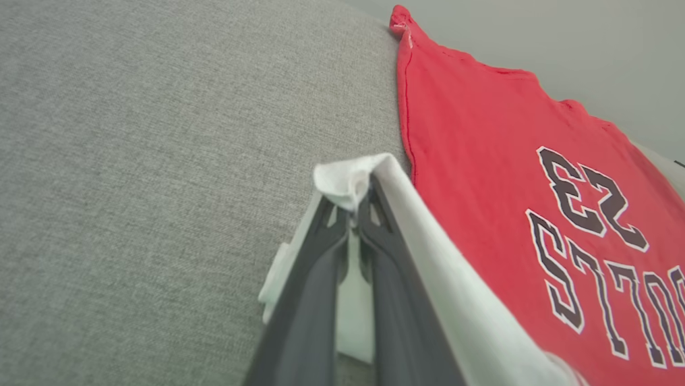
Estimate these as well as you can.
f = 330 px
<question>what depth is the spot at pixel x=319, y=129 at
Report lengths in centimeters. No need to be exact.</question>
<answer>19 cm</answer>
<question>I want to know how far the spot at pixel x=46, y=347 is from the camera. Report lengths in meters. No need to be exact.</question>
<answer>0.10 m</answer>
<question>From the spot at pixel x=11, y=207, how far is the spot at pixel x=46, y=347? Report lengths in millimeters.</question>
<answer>52 mm</answer>
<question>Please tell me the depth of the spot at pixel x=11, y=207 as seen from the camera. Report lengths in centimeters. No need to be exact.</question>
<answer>11 cm</answer>
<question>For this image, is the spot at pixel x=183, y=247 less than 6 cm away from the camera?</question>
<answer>No</answer>
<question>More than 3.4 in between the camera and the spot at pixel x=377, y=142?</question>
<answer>Yes</answer>
